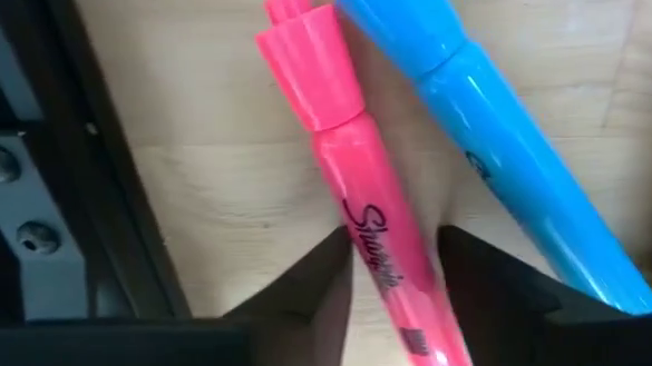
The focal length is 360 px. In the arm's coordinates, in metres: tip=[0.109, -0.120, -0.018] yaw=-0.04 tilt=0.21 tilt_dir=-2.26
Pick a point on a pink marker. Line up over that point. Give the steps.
Pink marker: pixel (357, 183)
Where the gripper would land: (393, 237)
Offset right in the image ≈ -0.008 m
Offset up in the image ≈ 0.029 m
Image right, in the arm's axes = (cos(yaw), sin(yaw)) = (cos(-0.04), sin(-0.04)) = (0.999, -0.040)
Image up, in the arm's axes = (-sin(yaw), cos(yaw)) = (0.040, 0.999)
Move = offset right × image right + offset up × image up = -0.008 × (0.999, -0.040) + 0.029 × (0.040, 0.999) = (-0.007, 0.029) m
New position = tip + move = (0.109, -0.120) + (-0.007, 0.029) = (0.102, -0.091) m
Distance to move = √((-0.007)² + 0.029²) = 0.030 m
Already lined up (within 0.02 m)? 0.030 ≥ 0.02, so no
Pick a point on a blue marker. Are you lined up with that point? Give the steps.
Blue marker: pixel (502, 138)
Where the gripper would land: (393, 237)
Offset right in the image ≈ 0.021 m
Offset up in the image ≈ 0.040 m
Image right, in the arm's axes = (cos(yaw), sin(yaw)) = (cos(-0.04), sin(-0.04)) = (0.999, -0.040)
Image up, in the arm's axes = (-sin(yaw), cos(yaw)) = (0.040, 0.999)
Move = offset right × image right + offset up × image up = 0.021 × (0.999, -0.040) + 0.040 × (0.040, 0.999) = (0.023, 0.039) m
New position = tip + move = (0.109, -0.120) + (0.023, 0.039) = (0.132, -0.081) m
Distance to move = √(0.023² + 0.039²) = 0.045 m
Lined up (within 0.02 m)? 0.045 ≥ 0.02, so no
